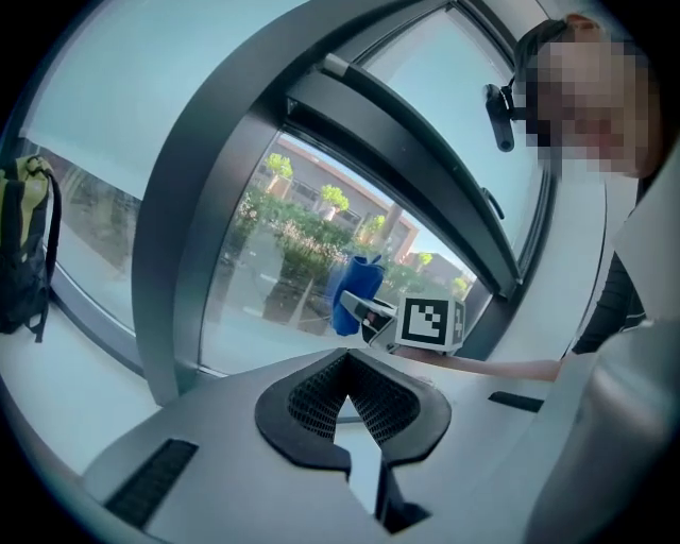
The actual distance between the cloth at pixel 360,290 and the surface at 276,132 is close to 30.2 cm.
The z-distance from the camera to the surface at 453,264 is 44.5 cm.
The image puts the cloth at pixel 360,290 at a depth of 27.7 cm.
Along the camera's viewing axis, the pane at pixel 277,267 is 30.9 cm out.
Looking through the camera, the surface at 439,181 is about 23.8 cm away.
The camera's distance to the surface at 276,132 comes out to 20.0 cm.
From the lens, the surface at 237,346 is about 32.9 cm away.
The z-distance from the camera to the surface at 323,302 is 36.2 cm.
